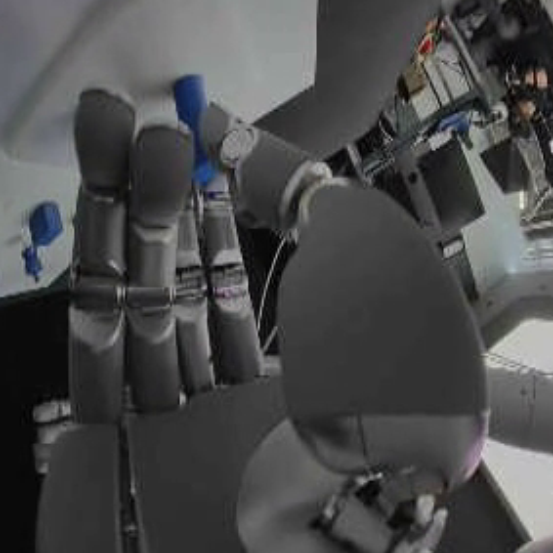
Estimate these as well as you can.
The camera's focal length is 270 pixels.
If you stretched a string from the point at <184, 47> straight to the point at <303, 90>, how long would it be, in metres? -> about 0.148 metres
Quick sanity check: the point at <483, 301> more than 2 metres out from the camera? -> yep
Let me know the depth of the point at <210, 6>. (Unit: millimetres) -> about 84 millimetres
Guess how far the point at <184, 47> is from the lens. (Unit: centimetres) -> about 9.7 centimetres
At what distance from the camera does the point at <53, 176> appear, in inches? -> about 4.6 inches
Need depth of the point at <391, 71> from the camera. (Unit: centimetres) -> about 26.9 centimetres
